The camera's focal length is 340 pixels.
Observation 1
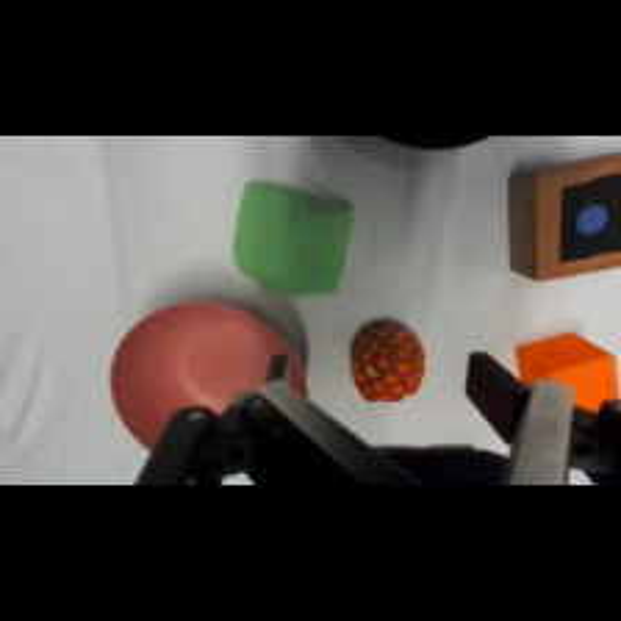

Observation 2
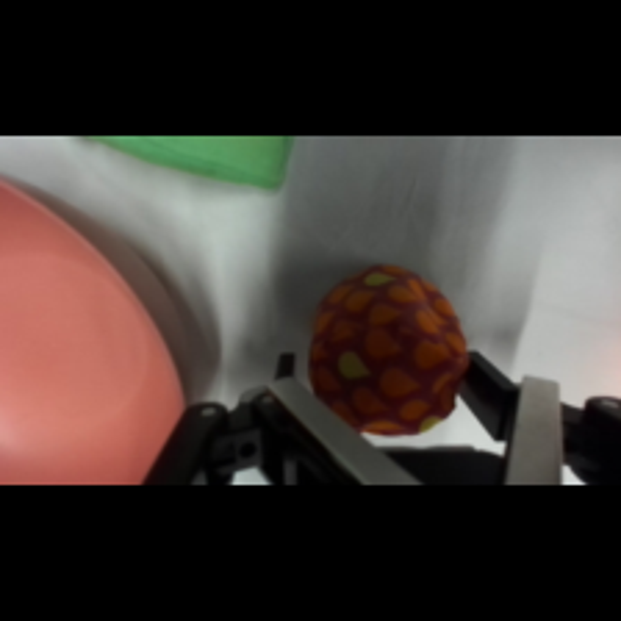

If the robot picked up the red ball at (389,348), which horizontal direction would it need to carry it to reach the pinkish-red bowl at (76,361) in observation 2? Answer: Left.
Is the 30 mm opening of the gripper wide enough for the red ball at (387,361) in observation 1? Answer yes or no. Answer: No.
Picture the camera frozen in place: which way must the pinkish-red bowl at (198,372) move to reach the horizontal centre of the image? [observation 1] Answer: Right.
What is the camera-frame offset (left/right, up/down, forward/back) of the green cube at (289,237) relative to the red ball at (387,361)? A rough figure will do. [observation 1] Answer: Left: 85 mm, up: 105 mm, back: 30 mm.
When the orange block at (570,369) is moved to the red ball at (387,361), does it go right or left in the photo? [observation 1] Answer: Left.
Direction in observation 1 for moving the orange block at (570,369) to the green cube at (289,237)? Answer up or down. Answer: Up.
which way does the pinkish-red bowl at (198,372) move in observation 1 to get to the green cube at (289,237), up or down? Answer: Up.
